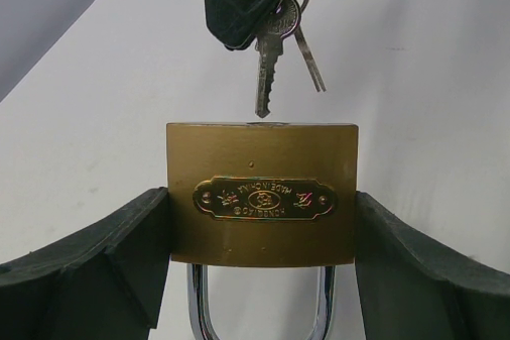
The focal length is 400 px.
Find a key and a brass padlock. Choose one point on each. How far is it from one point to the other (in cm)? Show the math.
Key: at (281, 23), depth ≈ 13.8 cm
Brass padlock: at (263, 193), depth ≈ 13.6 cm
Difference across the image ≈ 5.9 cm
Depth difference = 13.8 - 13.6 = 0.2 cm
Total distance = sqrt(difference across the image^2 + depth difference^2) = sqrt(5.9^2 + 0.2^2) = 5.9 cm
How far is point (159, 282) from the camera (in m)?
0.121
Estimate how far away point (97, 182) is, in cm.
34.7
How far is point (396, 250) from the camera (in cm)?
9.0
